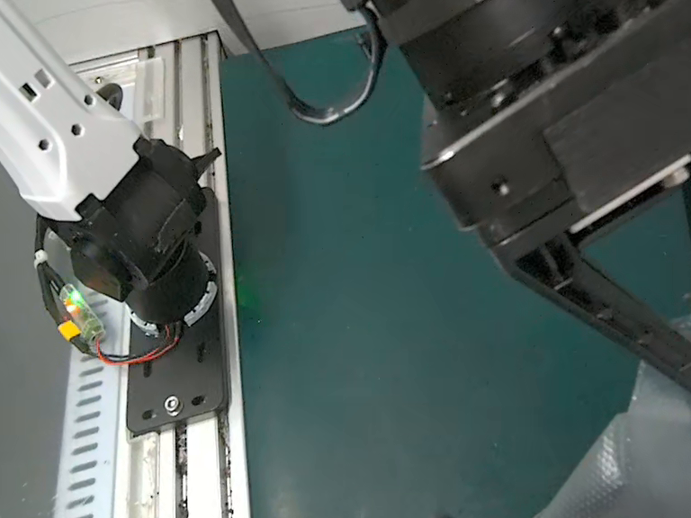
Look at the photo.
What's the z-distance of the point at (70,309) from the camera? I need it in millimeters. ~464 mm
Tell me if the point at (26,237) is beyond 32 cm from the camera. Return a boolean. true
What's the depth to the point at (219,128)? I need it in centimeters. ~61.3 cm
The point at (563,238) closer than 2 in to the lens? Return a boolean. false
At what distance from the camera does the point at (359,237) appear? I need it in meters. ~0.522 m
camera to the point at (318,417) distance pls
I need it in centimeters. ~44.5 cm
